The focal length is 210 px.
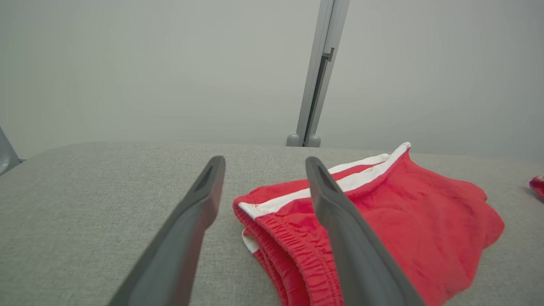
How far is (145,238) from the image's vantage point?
196mm

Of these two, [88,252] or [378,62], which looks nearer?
[88,252]

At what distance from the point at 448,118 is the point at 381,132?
0.703 ft

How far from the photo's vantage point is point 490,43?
538mm

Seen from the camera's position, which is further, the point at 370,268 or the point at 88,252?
the point at 88,252

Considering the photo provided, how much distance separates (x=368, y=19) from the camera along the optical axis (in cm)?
50.8

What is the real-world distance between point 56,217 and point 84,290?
0.102m

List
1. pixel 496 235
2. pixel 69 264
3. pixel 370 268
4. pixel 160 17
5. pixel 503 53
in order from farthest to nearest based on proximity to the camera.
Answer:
1. pixel 503 53
2. pixel 160 17
3. pixel 496 235
4. pixel 69 264
5. pixel 370 268

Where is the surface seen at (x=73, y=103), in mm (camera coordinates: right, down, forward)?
(-582, -146, 596)

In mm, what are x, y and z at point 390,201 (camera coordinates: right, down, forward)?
(139, 57, 250)

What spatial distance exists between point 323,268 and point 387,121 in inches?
25.47

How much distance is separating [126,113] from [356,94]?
68.0cm

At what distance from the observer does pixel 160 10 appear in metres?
0.483

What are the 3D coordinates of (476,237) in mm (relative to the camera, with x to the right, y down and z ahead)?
(195, 81, 196)

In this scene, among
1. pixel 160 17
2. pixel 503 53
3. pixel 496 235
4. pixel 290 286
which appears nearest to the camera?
pixel 290 286

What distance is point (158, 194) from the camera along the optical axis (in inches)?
9.62

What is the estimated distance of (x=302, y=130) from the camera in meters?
0.673

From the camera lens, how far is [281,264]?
0.500 feet

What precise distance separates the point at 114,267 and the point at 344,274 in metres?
0.195

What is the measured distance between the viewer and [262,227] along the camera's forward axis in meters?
0.175

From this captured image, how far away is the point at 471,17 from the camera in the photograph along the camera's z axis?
1.658 ft

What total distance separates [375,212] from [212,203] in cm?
17.5

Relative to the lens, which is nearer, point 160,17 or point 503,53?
point 160,17
